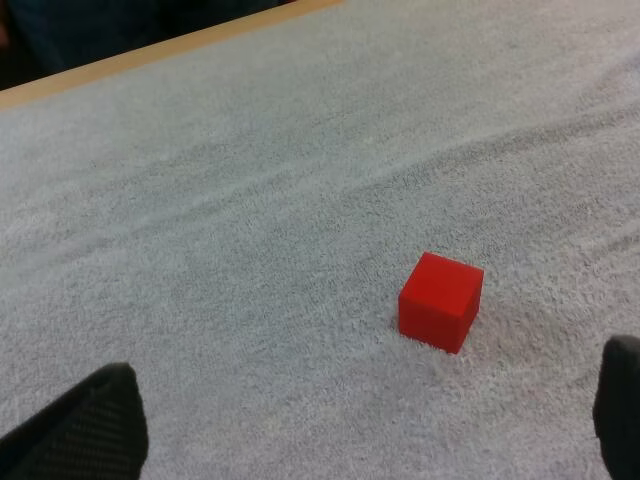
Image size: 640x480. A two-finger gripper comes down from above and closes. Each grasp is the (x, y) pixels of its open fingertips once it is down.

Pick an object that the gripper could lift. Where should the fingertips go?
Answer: [[394, 297], [489, 331]]

